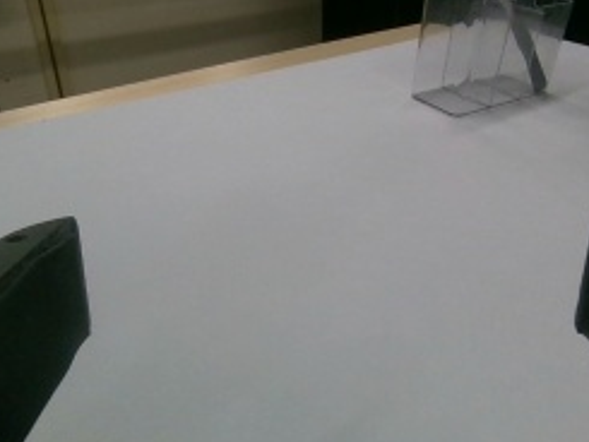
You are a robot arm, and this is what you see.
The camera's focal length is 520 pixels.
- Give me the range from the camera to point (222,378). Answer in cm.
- 21.9 centimeters.
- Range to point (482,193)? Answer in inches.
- 13.7 inches.
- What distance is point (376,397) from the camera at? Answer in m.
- 0.214 meters.
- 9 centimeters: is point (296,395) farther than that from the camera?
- Yes.
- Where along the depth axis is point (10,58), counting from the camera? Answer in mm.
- 1343 millimeters.
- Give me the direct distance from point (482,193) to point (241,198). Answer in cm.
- 15.9 centimeters.
